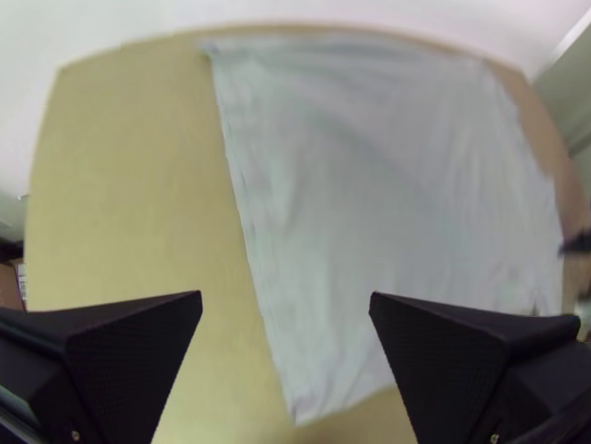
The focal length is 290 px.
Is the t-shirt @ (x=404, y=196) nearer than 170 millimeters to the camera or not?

No

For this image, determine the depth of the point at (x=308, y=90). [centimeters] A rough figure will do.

Approx. 37 centimeters

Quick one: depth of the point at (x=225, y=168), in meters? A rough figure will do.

Approx. 0.31 meters

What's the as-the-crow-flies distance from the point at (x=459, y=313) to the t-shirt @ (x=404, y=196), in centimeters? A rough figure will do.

Approx. 31 centimeters

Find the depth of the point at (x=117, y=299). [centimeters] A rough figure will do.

Approx. 25 centimeters

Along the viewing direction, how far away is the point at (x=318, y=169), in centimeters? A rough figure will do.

Approx. 34 centimeters

